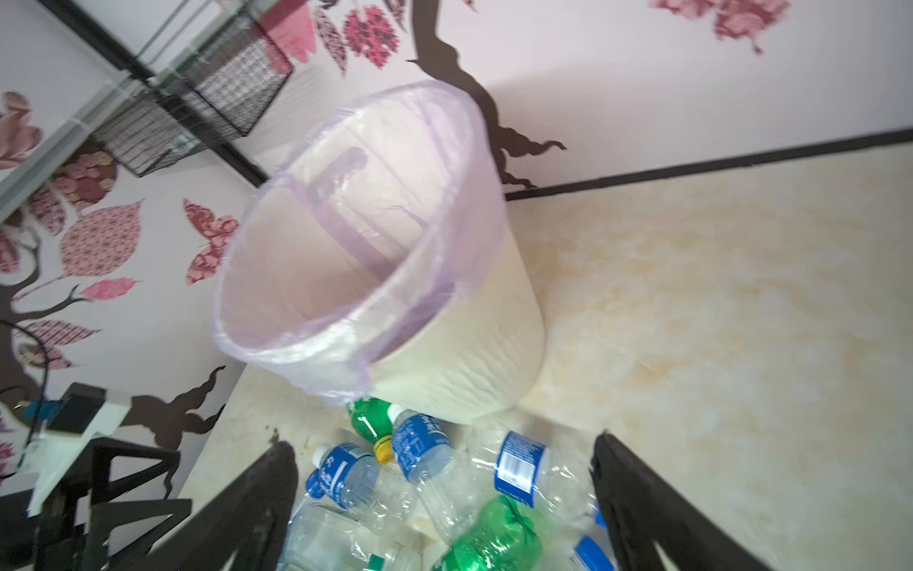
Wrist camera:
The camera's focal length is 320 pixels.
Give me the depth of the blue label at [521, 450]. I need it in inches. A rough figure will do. 13 in.
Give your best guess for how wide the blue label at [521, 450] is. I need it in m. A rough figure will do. 0.04 m.
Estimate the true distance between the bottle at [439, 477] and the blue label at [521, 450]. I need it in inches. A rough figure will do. 4 in.
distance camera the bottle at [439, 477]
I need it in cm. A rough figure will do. 36 cm.
